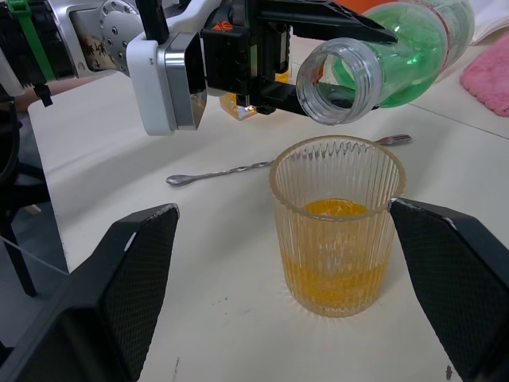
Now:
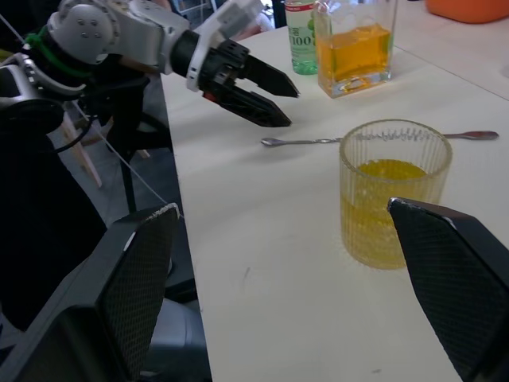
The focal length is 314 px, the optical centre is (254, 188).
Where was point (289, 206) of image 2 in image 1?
[216, 257]
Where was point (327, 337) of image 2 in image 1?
out of view
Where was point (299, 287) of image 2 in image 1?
[250, 371]
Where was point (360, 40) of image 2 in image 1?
hidden
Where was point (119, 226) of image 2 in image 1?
on the gripper
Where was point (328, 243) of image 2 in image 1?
[272, 297]
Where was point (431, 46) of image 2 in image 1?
hidden
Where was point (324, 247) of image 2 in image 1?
[270, 304]
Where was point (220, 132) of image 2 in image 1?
[114, 177]
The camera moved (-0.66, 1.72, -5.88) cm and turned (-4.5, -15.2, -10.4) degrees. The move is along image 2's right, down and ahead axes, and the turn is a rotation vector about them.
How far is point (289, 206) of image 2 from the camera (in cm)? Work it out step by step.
Match in image 1: (216, 257)
Lens distortion: small
Without the rotation = (216, 257) rotated by (4.5, 15.2, 10.4) degrees = (290, 231)
Disparity in y = 231 − 206 = 25 px
Pixels from centre = 231 − 188 = 43 px
Depth = (focal length × move down − pixels from centre × move ahead) ÷ disparity = (314 × 1.72 − 43 × (-5.88)) ÷ 25 = (540.08 − (-252.84)) ÷ 25 = 792.92 ÷ 25 = 31.7 cm
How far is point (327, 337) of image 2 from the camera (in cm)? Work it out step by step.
Match in image 1: out of view, so can't triangulate
Estimated depth ≈ 21.4 cm
